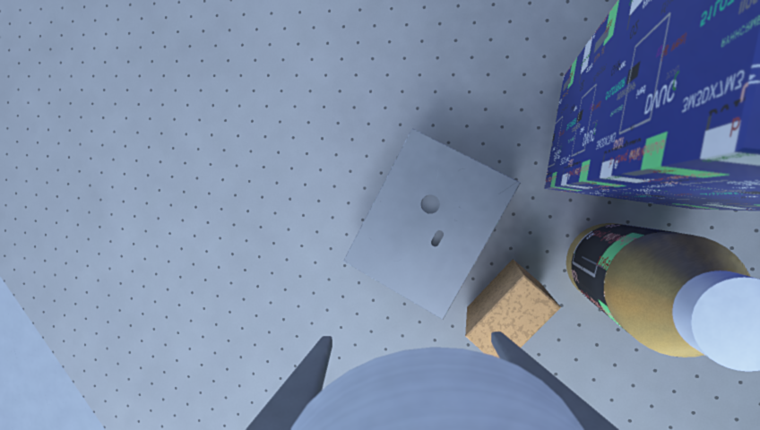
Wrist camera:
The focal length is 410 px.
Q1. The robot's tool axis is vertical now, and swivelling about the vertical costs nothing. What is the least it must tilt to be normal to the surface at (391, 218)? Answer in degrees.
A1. 0 deg.

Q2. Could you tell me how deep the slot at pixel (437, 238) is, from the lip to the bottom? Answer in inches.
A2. 0.2 inches.

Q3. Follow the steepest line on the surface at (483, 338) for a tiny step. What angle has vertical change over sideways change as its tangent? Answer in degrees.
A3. 0 deg.

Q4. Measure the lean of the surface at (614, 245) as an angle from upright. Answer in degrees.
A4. 0 deg.

